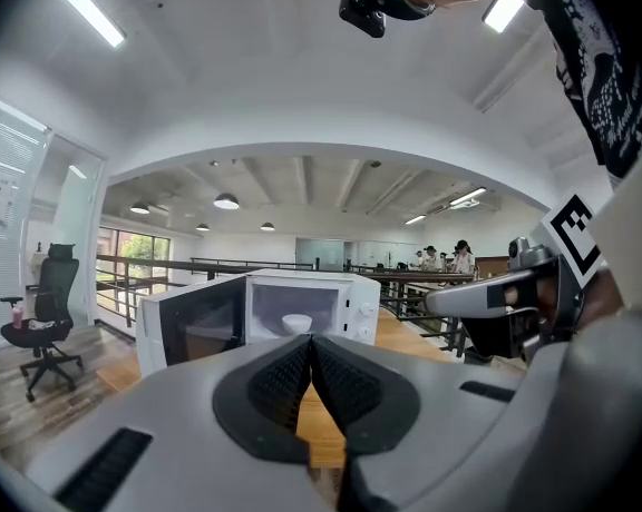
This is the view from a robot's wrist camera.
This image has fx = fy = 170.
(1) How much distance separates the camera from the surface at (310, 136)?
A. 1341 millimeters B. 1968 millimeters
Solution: A
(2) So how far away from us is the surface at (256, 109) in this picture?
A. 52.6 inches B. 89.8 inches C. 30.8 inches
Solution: A
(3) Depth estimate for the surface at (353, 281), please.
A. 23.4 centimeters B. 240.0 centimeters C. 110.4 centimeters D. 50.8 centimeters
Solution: D
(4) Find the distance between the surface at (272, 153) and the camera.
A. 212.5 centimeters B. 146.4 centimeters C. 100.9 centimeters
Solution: B
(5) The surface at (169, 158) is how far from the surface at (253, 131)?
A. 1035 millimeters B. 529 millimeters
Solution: A
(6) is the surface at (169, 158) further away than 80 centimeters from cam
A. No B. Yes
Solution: B
